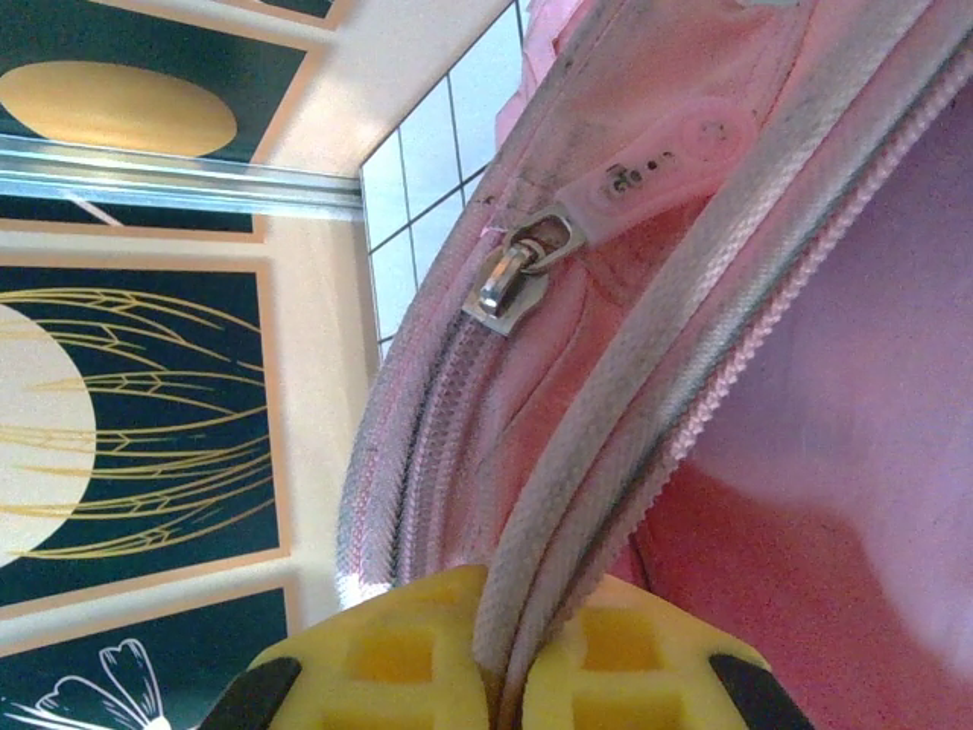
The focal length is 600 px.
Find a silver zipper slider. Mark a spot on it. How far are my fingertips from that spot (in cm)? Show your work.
Where the fingertips would meet: pixel (499, 593), depth ≈ 9.3 cm
Silver zipper slider: pixel (508, 289), depth ≈ 8.7 cm
Ahead = object depth - fingertip depth = 8.7 - 9.3 = -0.6 cm
Right of the fingertips ≈ 0.1 cm
Down from the fingertips ≈ -4.6 cm
Total distance = √(ahead² + right² + down²) = √((-0.6)² + 0.1² + (-4.6)²) = 4.6 cm
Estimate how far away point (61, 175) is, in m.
0.56
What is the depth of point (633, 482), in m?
0.06
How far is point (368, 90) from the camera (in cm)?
52.8
